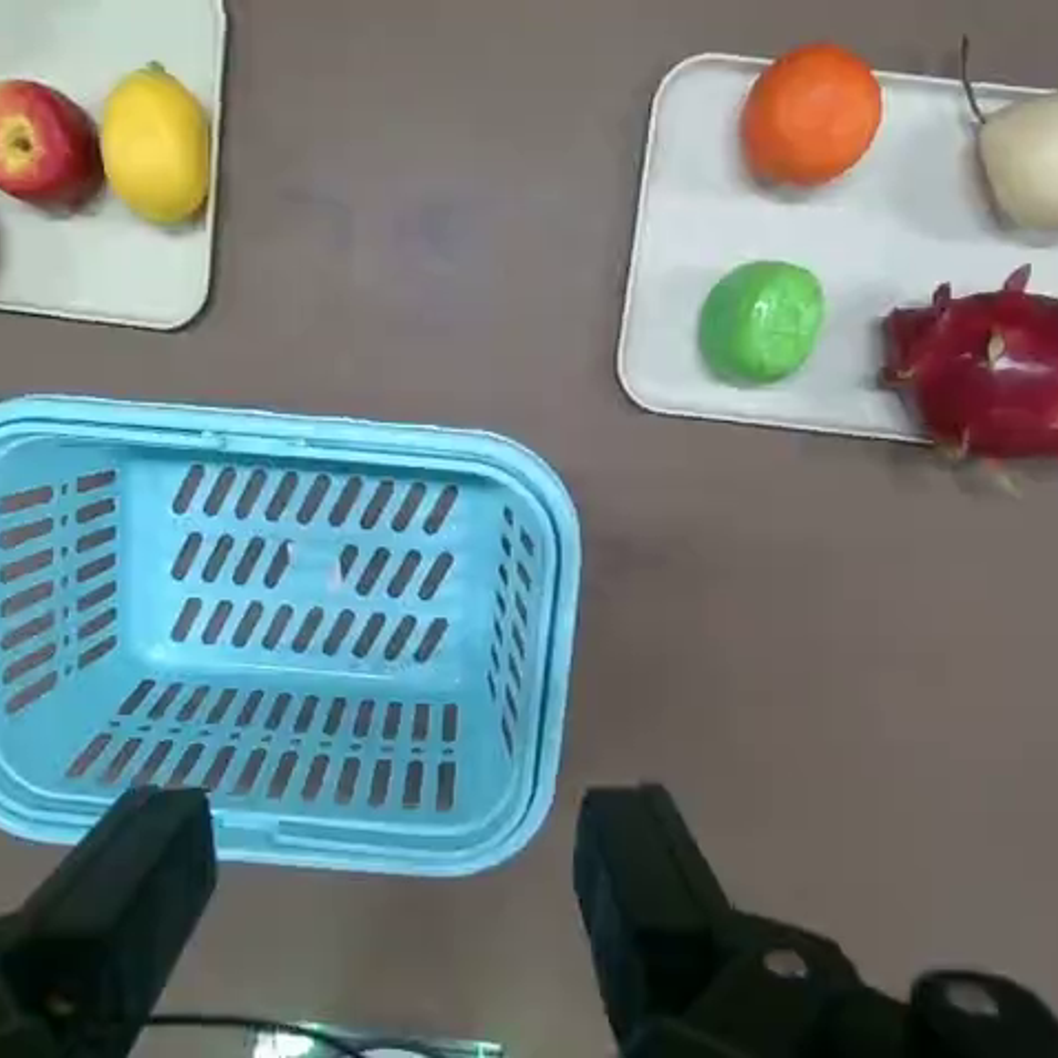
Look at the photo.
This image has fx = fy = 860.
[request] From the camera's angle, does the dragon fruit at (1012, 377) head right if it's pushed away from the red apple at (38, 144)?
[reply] Yes.
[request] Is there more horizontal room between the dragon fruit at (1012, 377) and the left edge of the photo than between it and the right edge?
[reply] Yes.
